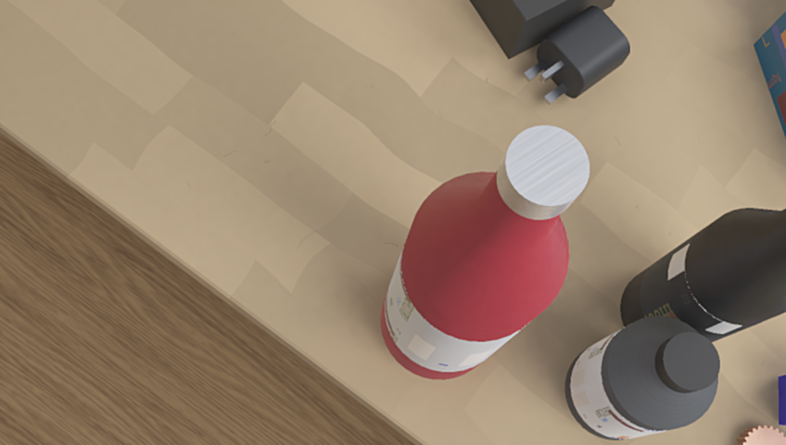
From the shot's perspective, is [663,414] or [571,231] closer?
[663,414]

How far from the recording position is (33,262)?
1.307 m

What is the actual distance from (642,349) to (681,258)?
0.191ft

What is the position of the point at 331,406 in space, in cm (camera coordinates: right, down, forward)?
(-8.3, 24.6, 128.6)

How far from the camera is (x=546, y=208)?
33.6cm

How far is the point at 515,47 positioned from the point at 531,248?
304 mm

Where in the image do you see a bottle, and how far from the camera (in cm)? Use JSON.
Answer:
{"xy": [484, 257], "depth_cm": 40.0}

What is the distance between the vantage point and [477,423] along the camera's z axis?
1.997 feet

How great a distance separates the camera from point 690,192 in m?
0.665

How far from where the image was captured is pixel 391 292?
53.6cm

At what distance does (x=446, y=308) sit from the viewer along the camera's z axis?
434mm

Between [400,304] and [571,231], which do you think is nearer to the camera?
[400,304]

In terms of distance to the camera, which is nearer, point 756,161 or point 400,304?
point 400,304

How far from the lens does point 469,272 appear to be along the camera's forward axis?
0.410m

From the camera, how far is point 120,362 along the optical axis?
127.9cm

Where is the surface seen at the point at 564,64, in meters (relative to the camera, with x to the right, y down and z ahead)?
(0.116, -0.107, 0.651)

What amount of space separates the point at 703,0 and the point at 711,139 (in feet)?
0.361

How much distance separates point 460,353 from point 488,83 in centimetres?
23.9
